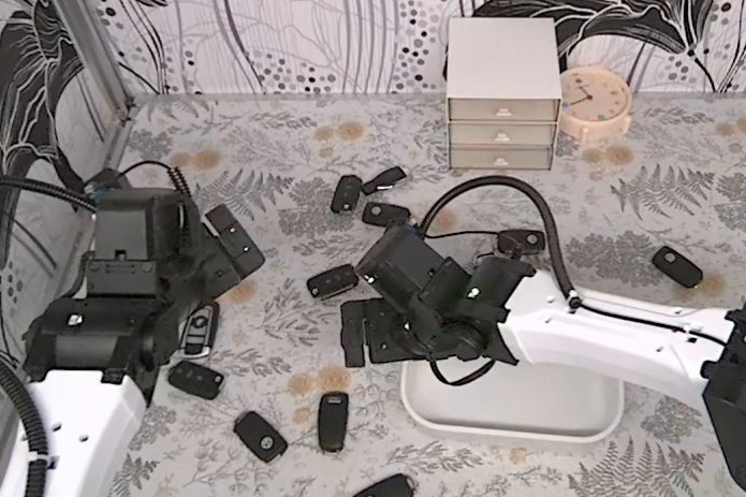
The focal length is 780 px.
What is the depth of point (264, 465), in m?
0.871
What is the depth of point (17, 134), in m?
1.003
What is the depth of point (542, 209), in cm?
71.6
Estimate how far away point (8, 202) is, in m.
0.980
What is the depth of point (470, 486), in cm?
85.9
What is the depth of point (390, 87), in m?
1.262
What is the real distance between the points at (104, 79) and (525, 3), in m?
0.649
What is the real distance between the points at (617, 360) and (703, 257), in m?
0.529
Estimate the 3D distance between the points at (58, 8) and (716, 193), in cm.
96.0
